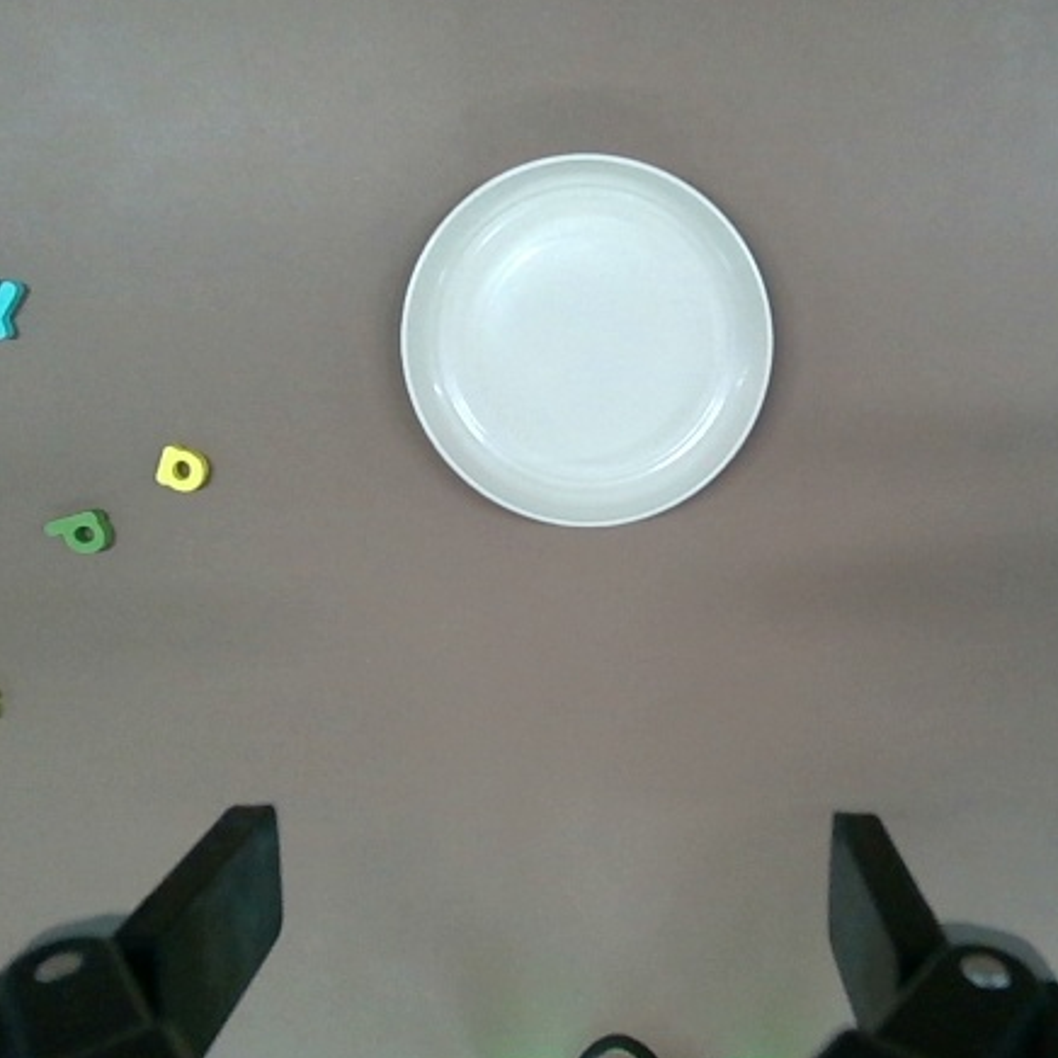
The true width of the beige plate is 7.8 in.
Measured in 3D, the distance from the yellow rounded letter at pixel (185, 469) to the green looped letter at pixel (81, 532) is 3.0 in.
Looking through the camera, the green looped letter at pixel (81, 532) is about 21.6 in away.
